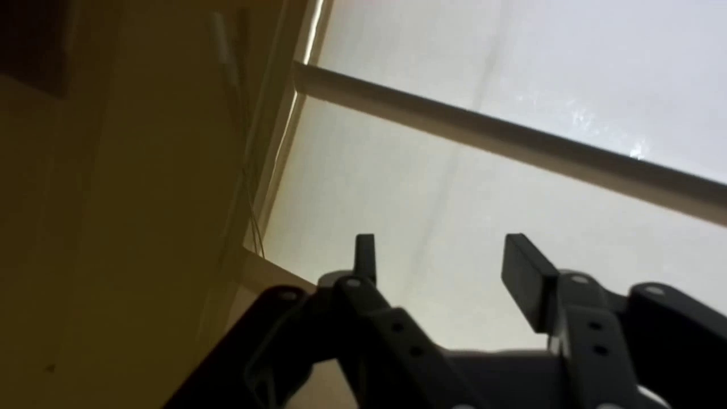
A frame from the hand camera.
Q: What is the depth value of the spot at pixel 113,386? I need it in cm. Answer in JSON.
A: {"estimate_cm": 38.7}
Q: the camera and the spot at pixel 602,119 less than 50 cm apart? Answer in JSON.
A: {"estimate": true}
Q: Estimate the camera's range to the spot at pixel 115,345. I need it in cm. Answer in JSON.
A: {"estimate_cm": 38.2}
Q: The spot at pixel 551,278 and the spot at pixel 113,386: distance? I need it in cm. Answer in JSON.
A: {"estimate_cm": 41.5}
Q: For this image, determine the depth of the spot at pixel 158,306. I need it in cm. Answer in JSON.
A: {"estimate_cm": 35.7}
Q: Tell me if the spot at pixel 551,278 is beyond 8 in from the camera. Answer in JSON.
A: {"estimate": false}
